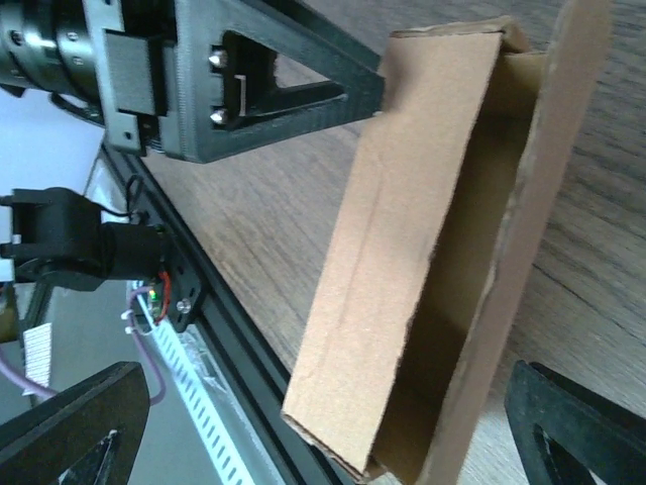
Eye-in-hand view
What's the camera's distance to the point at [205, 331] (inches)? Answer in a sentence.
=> The point at [205, 331] sits 15.6 inches from the camera.
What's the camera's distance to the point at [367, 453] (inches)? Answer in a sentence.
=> The point at [367, 453] sits 6.1 inches from the camera.
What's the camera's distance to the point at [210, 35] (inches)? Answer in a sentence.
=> The point at [210, 35] sits 5.3 inches from the camera.
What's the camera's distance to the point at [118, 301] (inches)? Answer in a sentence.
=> The point at [118, 301] sits 21.4 inches from the camera.
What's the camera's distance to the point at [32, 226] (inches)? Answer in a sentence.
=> The point at [32, 226] sits 13.2 inches from the camera.
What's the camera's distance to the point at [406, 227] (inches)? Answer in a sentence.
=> The point at [406, 227] sits 6.0 inches from the camera.
